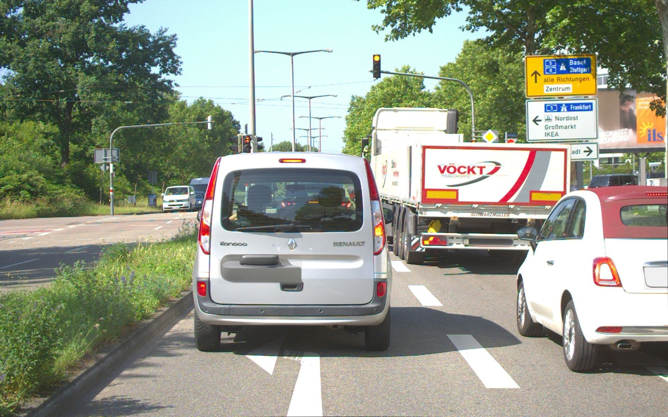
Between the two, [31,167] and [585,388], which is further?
[31,167]

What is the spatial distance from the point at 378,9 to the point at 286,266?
26.6m

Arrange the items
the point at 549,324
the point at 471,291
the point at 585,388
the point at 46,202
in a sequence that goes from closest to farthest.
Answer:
the point at 585,388 < the point at 549,324 < the point at 471,291 < the point at 46,202

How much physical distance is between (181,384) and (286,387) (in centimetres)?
84

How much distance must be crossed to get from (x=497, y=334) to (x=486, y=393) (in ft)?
11.2

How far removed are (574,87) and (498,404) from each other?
2554 cm

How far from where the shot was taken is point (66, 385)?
8.04 m

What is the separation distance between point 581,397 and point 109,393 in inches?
135

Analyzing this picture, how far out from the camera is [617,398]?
28.5 ft

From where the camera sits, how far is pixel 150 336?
11.0 meters

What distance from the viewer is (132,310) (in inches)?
403

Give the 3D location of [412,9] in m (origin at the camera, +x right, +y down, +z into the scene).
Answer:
(2.27, -5.50, 33.76)

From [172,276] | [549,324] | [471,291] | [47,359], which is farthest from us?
[471,291]

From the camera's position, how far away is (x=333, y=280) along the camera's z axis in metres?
9.96

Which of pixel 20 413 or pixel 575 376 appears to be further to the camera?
pixel 575 376

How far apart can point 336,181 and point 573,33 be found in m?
24.7

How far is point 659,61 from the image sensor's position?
31.7 meters

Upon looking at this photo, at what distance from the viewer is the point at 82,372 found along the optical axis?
28.2ft

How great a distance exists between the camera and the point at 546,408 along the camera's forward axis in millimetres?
8118

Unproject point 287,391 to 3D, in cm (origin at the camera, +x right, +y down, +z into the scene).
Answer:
(-32, 136, 867)

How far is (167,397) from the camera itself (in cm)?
855

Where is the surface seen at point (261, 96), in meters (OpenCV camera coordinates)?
(-2.44, -3.70, 41.17)
